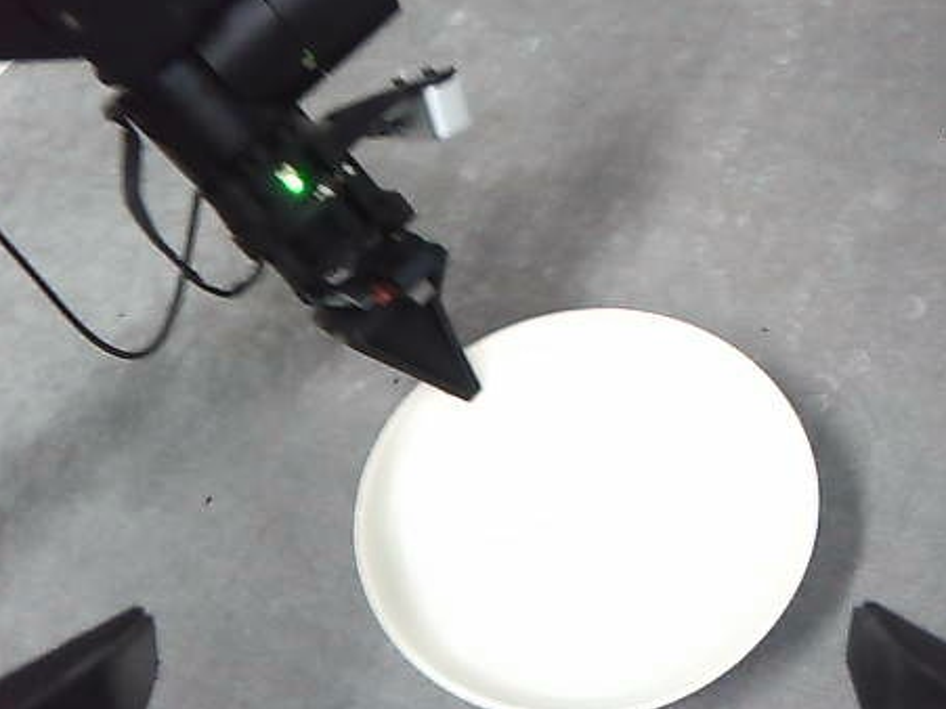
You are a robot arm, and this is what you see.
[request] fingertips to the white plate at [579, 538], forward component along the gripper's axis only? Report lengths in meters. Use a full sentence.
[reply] Measured along the approach axis, the fingertips are short of the white plate at [579, 538] by 0.283 meters.
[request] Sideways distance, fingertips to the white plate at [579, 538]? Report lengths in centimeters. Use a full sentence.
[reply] Measured left/right from the fingertips, the white plate at [579, 538] sits 3.6 centimeters to the right.
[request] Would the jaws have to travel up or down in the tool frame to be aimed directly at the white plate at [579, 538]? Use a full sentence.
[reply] For pointing at the white plate at [579, 538], the required vertical shift in the gripper's own frame is down.
